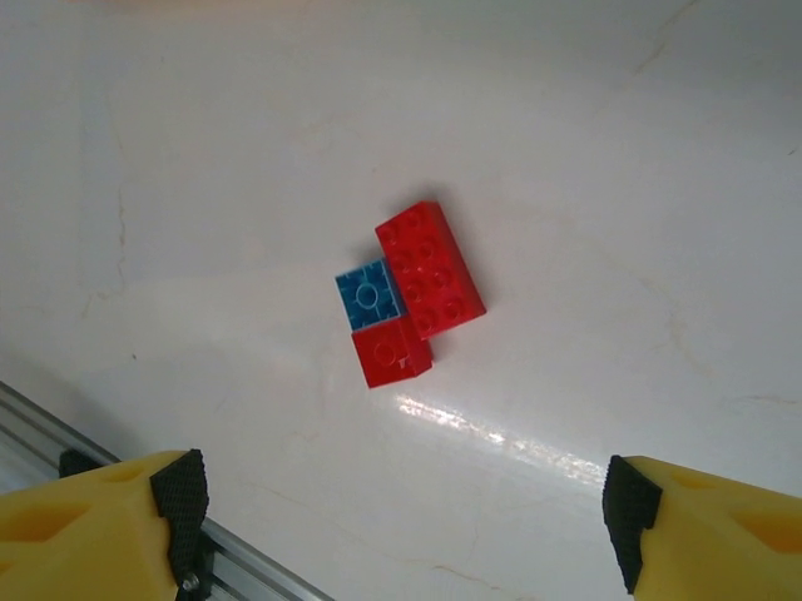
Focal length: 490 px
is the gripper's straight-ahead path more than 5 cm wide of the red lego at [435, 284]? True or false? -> False.
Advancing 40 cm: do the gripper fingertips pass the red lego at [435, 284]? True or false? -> True.
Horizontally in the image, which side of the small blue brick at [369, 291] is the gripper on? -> Right.
